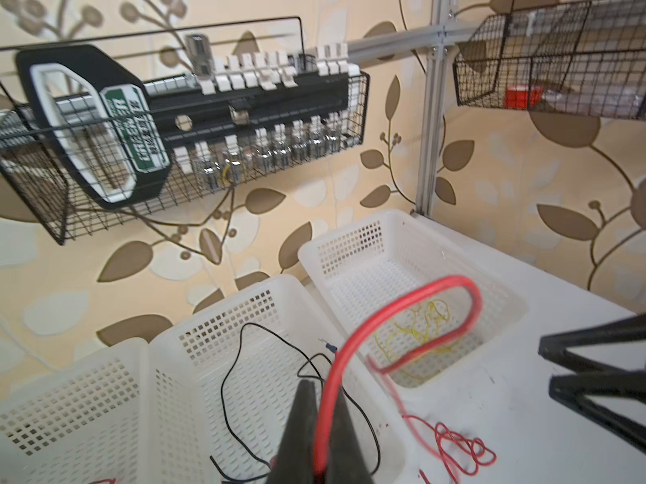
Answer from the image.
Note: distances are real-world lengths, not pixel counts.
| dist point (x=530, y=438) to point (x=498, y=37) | 24 in |
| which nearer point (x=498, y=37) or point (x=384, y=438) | Point (x=384, y=438) |
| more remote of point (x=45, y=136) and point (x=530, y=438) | Point (x=530, y=438) |
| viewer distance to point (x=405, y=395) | 13 in |
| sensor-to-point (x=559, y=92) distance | 16 in |
